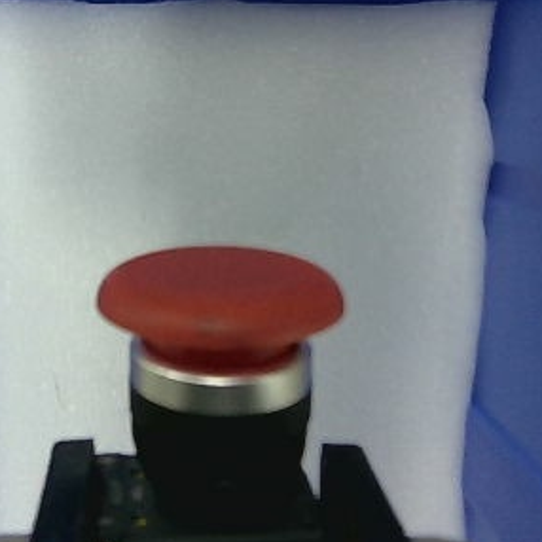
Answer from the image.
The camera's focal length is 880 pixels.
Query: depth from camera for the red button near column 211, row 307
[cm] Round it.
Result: 13
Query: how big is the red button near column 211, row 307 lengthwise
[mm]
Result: 39
